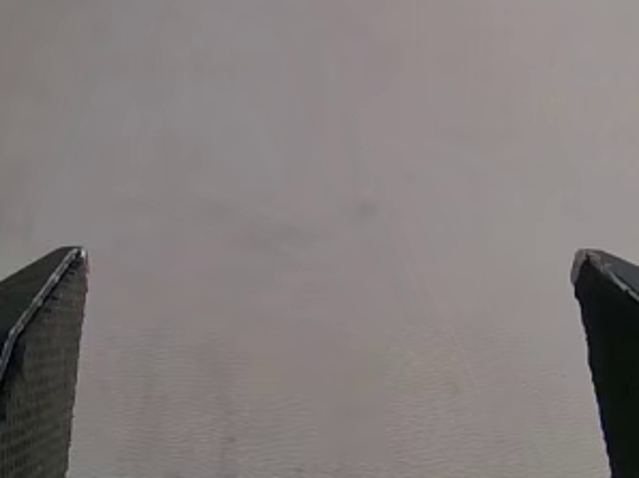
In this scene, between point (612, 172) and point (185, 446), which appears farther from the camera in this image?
point (612, 172)

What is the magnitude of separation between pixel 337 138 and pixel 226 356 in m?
0.072

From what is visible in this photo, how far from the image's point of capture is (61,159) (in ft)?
0.624

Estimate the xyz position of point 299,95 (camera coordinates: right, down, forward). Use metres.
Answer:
(-0.006, -0.039, 0.225)

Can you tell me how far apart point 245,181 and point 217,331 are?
0.043m

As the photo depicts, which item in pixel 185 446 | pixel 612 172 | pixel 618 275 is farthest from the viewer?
pixel 612 172

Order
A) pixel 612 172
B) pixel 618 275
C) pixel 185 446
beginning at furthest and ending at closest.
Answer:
pixel 612 172, pixel 185 446, pixel 618 275

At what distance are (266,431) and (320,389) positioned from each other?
15 mm

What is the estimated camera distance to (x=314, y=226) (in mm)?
200

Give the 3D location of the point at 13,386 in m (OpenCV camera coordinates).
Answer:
(-0.027, 0.013, 0.076)

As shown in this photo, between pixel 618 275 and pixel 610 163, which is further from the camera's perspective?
pixel 610 163

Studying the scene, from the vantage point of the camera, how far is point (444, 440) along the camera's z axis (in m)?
0.175

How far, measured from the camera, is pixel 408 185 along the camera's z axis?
0.217 meters

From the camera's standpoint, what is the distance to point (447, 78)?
0.247 m

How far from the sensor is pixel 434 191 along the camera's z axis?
217mm

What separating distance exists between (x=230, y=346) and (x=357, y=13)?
0.123m

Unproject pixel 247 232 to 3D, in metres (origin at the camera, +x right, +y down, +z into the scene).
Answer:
(-0.016, -0.002, 0.193)

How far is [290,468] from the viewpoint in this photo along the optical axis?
16.3cm

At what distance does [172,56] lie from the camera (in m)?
0.221

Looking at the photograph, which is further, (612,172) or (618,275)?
(612,172)

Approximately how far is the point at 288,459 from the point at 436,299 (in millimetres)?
54

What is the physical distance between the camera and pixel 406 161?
22.1cm
